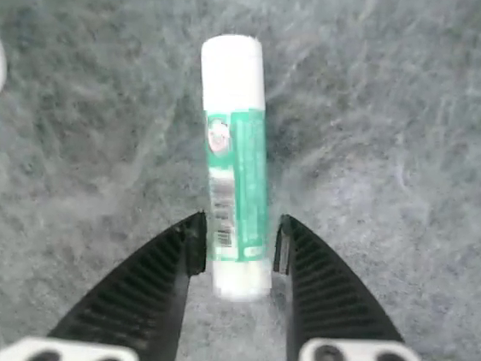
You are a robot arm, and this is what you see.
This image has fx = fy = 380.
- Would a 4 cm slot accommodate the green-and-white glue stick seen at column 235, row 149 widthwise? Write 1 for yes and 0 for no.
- 1
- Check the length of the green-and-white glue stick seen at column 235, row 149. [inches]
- 3.3 in.
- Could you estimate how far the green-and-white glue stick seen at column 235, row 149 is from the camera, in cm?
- 12.4 cm.
